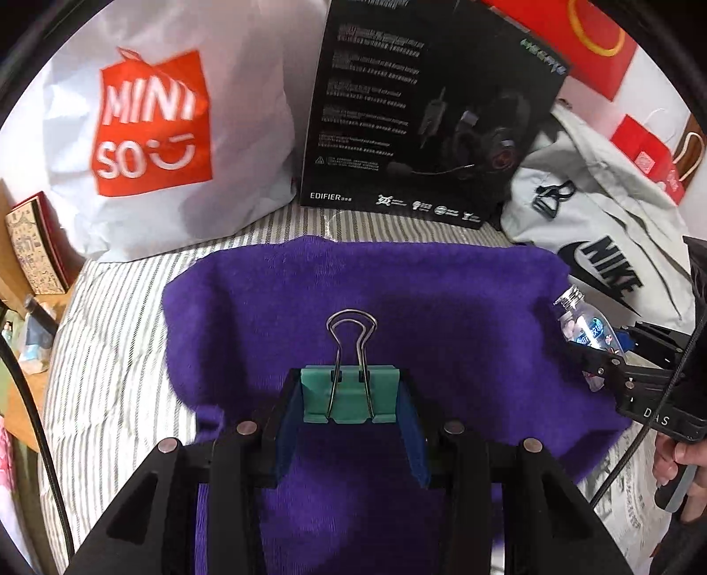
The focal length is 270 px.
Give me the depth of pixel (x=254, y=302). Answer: about 0.168 m
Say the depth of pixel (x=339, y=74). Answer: about 0.141 m
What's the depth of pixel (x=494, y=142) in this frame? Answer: about 0.189 m
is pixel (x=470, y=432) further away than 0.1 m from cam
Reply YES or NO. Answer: NO
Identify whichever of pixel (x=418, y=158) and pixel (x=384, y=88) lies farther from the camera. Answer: pixel (x=418, y=158)
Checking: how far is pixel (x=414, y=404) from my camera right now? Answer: about 0.089 m
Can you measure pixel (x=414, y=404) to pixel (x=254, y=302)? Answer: about 0.121 m
